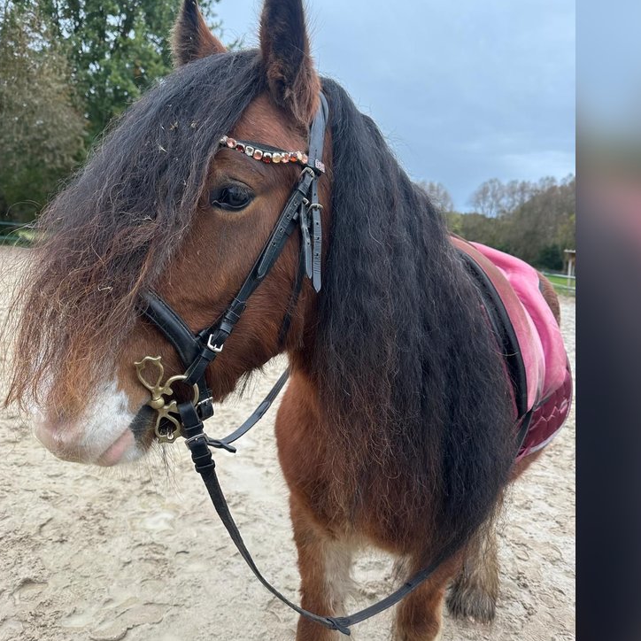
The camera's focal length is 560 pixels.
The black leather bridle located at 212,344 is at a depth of 763 millimeters.
